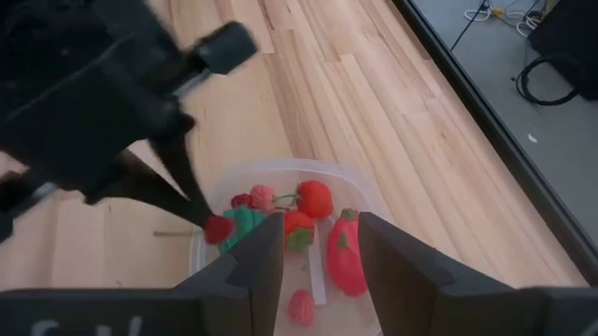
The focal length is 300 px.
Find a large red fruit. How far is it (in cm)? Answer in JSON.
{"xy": [343, 257], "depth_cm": 25.9}
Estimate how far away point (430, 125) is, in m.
0.417
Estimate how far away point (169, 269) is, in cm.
28.0
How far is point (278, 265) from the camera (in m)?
0.090
